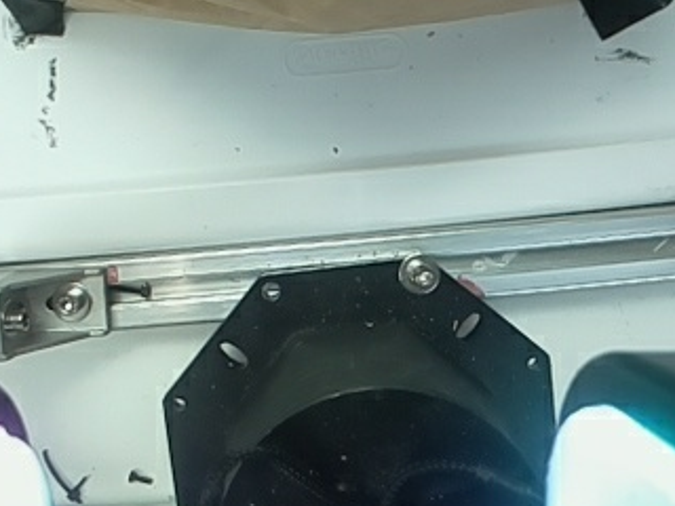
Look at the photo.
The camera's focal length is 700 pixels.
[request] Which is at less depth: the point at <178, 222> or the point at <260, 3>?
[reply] The point at <260, 3> is nearer.
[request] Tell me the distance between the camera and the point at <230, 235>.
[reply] Somewhere near 28.3 cm.
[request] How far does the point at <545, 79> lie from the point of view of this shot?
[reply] Its depth is about 28.9 cm.
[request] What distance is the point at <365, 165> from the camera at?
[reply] I'd estimate 28.5 cm.
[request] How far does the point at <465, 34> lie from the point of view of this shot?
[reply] 28.4 cm or so.
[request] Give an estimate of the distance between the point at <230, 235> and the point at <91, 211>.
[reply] About 5.7 cm, straight-line.
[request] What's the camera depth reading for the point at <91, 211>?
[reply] About 27.6 cm from the camera.
